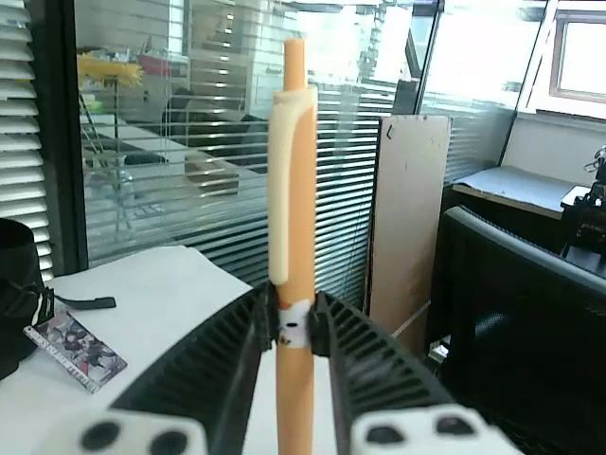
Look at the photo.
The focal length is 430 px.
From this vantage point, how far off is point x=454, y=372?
65.3 centimeters

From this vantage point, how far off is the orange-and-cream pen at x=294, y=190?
12.2 centimeters

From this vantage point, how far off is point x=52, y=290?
45.1 centimeters

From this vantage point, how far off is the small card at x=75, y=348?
45.4 centimeters

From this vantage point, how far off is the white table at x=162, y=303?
58.2 centimeters

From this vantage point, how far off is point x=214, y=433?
7.7 centimeters

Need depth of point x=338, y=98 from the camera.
89.3 centimeters

